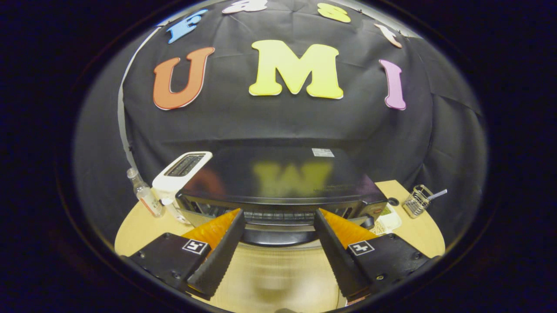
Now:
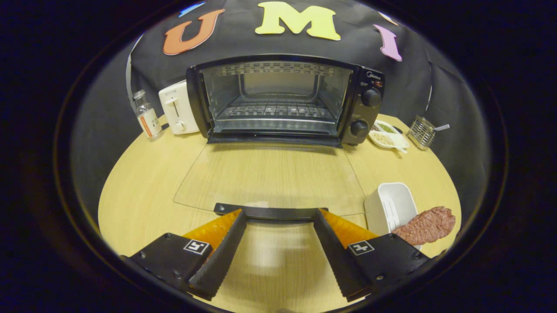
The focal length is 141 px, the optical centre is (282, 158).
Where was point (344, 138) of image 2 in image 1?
hidden
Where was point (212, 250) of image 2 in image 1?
on the gripper
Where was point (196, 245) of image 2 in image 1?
on the gripper
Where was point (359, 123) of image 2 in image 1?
hidden
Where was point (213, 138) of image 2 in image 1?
hidden
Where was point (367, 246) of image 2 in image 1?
on the gripper
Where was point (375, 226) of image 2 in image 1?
out of view
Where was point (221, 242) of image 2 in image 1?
on the gripper
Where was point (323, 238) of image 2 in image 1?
on the gripper
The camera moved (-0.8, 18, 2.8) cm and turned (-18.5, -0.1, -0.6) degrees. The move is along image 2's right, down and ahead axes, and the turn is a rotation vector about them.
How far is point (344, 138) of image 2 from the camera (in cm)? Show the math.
Same point in image 1: hidden, so can't triangulate
Depth ≈ 24.5 cm
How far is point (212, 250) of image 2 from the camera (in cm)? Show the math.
Same point in image 1: it moves with the camera, so can't triangulate
Depth ≈ 6.3 cm
